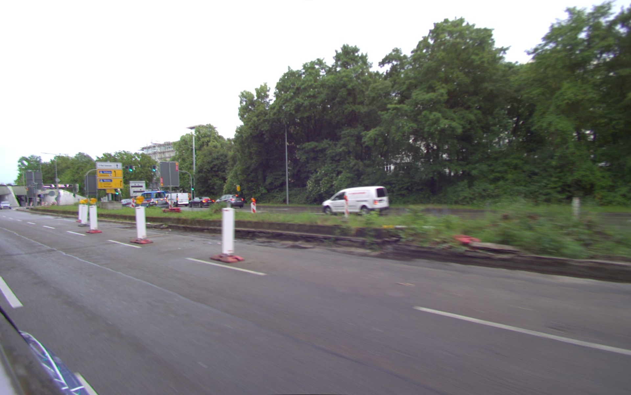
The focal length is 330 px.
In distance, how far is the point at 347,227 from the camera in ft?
34.7

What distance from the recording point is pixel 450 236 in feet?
27.6

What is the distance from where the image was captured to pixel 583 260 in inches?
251

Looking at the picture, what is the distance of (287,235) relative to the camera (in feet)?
38.6

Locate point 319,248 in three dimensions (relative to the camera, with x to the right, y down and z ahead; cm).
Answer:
(27, 159, 1032)

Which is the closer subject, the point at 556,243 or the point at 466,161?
the point at 556,243

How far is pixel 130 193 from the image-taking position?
74.4 m

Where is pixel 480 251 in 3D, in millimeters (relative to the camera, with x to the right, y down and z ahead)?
(3938, 1239, 7573)

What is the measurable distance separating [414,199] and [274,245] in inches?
839

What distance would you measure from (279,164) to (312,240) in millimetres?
36427

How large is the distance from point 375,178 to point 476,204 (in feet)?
32.3

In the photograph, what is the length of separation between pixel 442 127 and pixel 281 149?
26167 millimetres

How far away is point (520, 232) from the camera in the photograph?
743cm

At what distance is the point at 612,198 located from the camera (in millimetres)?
19997

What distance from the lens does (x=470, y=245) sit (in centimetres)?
796

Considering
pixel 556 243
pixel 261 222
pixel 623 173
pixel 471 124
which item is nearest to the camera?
pixel 556 243

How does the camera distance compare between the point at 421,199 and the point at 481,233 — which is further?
the point at 421,199

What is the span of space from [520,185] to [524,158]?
9.12 ft

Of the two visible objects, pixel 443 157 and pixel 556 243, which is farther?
pixel 443 157

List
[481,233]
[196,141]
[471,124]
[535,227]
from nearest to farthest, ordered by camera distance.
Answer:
[535,227] → [481,233] → [471,124] → [196,141]

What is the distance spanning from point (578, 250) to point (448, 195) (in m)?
22.0

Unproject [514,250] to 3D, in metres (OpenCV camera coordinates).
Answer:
(4.48, 1.15, 7.22)

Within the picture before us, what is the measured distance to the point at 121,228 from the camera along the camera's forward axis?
1933 centimetres
